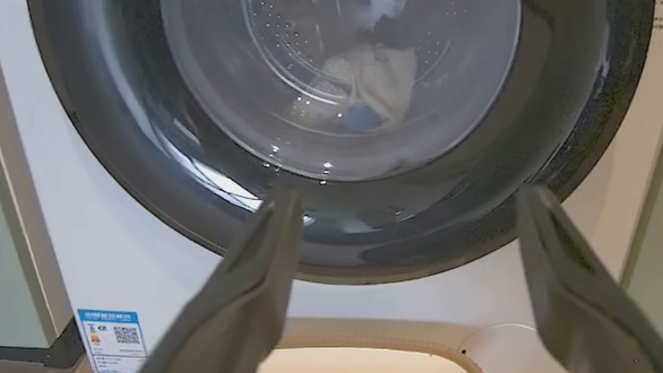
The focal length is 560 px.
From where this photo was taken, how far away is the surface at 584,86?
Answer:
41.1cm
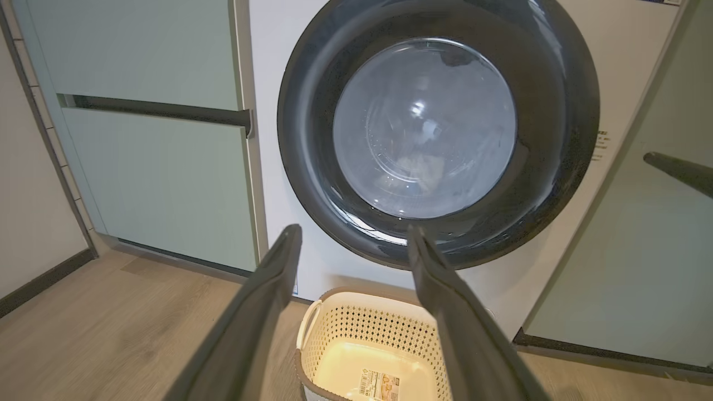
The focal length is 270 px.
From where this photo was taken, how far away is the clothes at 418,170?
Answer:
49.3cm
